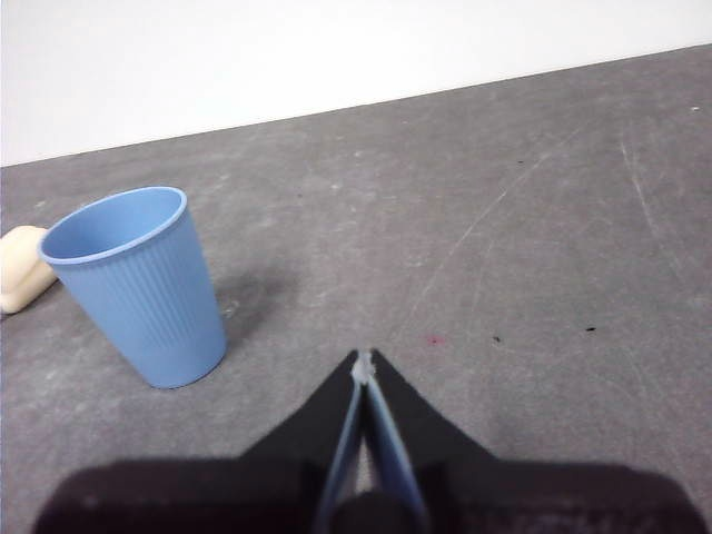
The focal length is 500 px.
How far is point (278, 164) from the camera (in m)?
0.603
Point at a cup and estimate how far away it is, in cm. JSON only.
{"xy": [138, 287], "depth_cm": 26.1}
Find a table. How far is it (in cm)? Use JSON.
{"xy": [500, 223], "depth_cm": 39.5}
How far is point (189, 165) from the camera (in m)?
0.662
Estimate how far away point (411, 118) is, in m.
0.644
